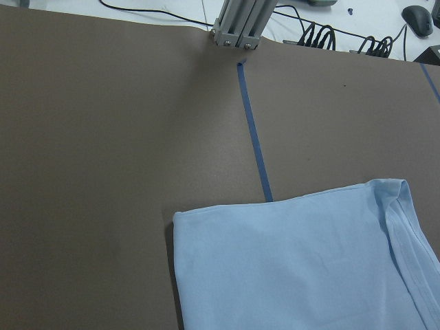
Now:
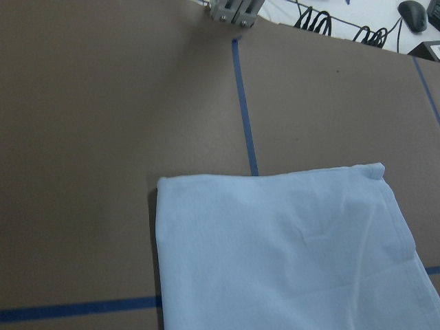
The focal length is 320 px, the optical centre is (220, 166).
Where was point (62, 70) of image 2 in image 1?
[72, 109]
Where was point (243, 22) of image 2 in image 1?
[247, 45]
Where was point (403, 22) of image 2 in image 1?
[408, 28]
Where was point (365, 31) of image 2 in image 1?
[370, 41]
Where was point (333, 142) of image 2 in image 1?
[347, 160]
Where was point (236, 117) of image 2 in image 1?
[247, 142]
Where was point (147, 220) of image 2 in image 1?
[164, 256]
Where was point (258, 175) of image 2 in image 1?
[272, 201]
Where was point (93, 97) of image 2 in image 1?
[104, 134]
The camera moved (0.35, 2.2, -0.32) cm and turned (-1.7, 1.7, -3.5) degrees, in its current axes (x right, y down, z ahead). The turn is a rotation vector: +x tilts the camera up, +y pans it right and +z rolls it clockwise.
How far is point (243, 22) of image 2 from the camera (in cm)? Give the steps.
In image 1: (247, 45)
Lens distortion: small
Without the rotation = (247, 45) rotated by (1.7, -1.7, 3.5) degrees = (245, 36)
Disparity in y = 36 - 22 = 14 px
Pixels from centre = 36 - 166 = -130 px
Depth = (focal length * move down - pixels from centre * move ahead) / disparity = (320 * 2.2 - (-130) * (-0.32)) / 14 = (704 - 41.6) / 14 = 662.4 / 14 = 47.3 cm
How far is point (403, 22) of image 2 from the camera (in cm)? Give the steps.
In image 1: (408, 28)
Lens distortion: small
Without the rotation = (408, 28) rotated by (1.7, -1.7, 3.5) degrees = (406, 31)
Disparity in y = 31 - 22 = 9 px, too small to triangulate
Depth by eye ≈ 87.8 cm
